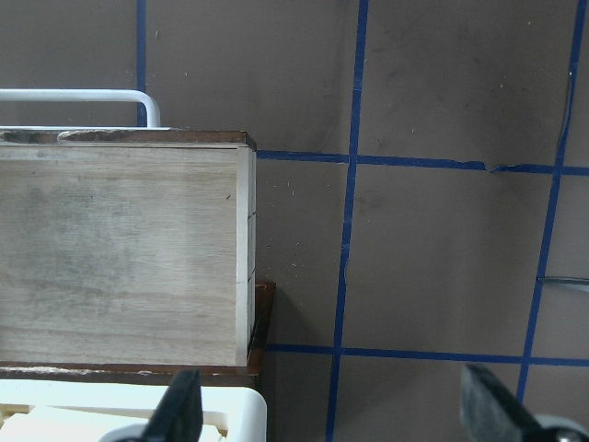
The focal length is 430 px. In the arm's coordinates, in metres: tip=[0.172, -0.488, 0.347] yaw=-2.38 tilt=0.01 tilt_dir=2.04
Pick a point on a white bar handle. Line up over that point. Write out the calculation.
White bar handle: pixel (64, 96)
Where the gripper would land: (310, 236)
Gap right in the image ≈ -0.198 m
Gap up in the image ≈ 0.140 m
Image right, in the arm's axes = (cos(yaw), sin(yaw)) = (cos(-2.38), sin(-2.38)) = (-0.724, -0.690)
Image up, in the arm's axes = (-sin(yaw), cos(yaw)) = (0.690, -0.724)
Move = gap right * image right + gap up * image up = -0.198 * (-0.724, -0.690) + 0.140 * (0.690, -0.724) = (0.240, 0.035) m
Target = tip + move = (0.172, -0.488) + (0.240, 0.035) = (0.412, -0.453) m
Distance to move = sqrt(0.240^2 + 0.035^2) = 0.243 m
Lined up already (within 0.02 m)? 0.243 >= 0.02, so no
